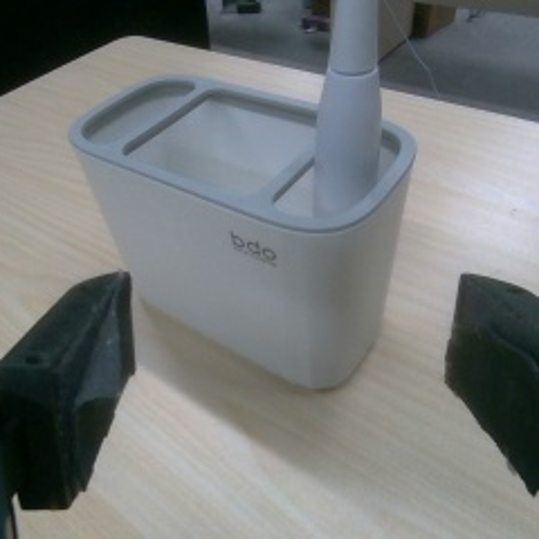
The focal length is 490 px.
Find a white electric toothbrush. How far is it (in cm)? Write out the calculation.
Location: (351, 106)
Opposite edges: (320, 105), (381, 110)
Span in the image = sqrt((381 - 320)**2 + (110 - 105)**2) = 61 px
Physical span ~ 2.0 cm
Distance = focal length * physical span / span in the image = 490 * 2.0 / 61 = 16.1 cm
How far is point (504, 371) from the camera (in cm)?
8.1
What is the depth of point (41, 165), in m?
0.42
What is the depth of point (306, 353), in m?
0.22
